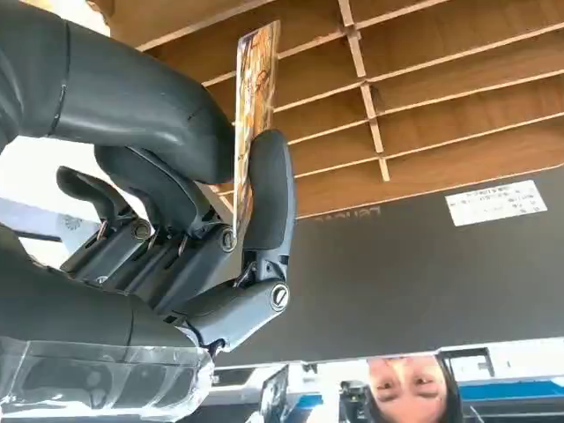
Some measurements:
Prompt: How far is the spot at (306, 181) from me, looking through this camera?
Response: Its depth is about 25.4 centimetres.

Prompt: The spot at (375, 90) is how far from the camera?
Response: The camera is 19.9 centimetres from the spot at (375, 90).

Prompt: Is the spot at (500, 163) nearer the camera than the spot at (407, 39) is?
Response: Nope.

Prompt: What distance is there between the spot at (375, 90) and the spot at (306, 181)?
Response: About 7.7 centimetres, straight-line.

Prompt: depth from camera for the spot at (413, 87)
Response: Its depth is about 19.6 centimetres.

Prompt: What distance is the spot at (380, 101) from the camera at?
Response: 19.8 centimetres, roughly.

